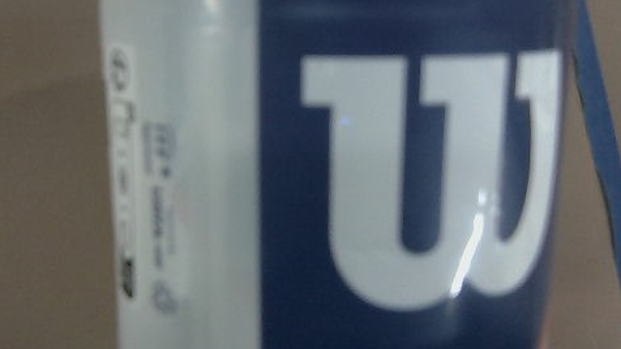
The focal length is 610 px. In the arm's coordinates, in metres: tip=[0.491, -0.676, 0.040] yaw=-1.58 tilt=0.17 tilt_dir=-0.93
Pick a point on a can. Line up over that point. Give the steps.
Can: at (337, 13)
Going straight down, the gripper lands at: (289, 290)
Offset right in the image ~ -0.013 m (measured parallel to the ground, though from here the point appears right of the landing spot)
Offset up in the image ~ 0.070 m
Image right, in the arm's axes = (cos(yaw), sin(yaw)) = (cos(-1.58), sin(-1.58)) = (-0.009, -1.000)
Image up, in the arm's axes = (-sin(yaw), cos(yaw)) = (1.000, -0.009)
Move = offset right * image right + offset up * image up = -0.013 * (-0.009, -1.000) + 0.070 * (1.000, -0.009) = (0.070, 0.012) m
Target = tip + move = (0.491, -0.676) + (0.070, 0.012) = (0.561, -0.664) m
Distance to move = sqrt(0.070**2 + 0.012**2) = 0.071 m
Lined up before the move (within 0.02 m)? 0.071 >= 0.02, so no
